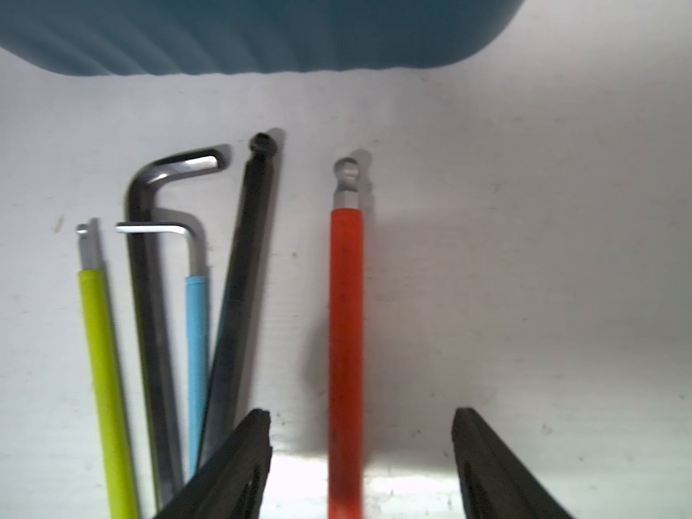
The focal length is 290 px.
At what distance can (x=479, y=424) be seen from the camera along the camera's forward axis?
0.270 ft

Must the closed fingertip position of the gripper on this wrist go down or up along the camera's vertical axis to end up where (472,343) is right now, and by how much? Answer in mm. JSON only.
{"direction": "up", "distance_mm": 19}

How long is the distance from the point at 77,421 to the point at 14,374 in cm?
3.4

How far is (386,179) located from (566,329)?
90 mm

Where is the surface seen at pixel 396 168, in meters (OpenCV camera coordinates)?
(0.022, -0.035, 0.120)

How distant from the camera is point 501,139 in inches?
4.58

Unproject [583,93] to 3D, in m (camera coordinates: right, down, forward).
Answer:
(0.098, -0.064, 0.114)

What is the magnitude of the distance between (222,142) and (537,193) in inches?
5.25

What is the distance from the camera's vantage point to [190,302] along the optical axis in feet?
0.398

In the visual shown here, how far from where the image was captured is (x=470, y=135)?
0.386 feet

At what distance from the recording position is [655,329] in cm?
10.7

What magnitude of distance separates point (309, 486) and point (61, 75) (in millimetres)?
198

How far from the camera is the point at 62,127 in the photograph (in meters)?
0.135

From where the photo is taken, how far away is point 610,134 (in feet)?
0.368

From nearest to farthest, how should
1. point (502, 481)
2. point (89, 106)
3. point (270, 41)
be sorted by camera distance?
point (502, 481) → point (270, 41) → point (89, 106)

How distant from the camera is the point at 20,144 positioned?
13.7 cm

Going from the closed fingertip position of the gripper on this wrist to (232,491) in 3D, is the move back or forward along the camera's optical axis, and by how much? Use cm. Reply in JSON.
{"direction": "back", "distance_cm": 2.4}

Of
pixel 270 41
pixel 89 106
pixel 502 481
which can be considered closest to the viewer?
pixel 502 481

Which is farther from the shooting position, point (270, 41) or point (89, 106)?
point (89, 106)

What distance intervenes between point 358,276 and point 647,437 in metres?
0.124

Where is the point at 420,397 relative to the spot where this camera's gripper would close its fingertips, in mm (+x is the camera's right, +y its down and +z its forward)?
(24, 1, 19)

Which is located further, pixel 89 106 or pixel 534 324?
pixel 89 106

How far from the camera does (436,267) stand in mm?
116

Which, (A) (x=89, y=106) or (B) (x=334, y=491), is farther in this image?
(A) (x=89, y=106)

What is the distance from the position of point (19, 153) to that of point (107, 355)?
0.095m

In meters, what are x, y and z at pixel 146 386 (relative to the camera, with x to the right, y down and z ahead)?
(-0.079, 0.047, 0.120)

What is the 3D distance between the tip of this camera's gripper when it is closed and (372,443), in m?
0.027
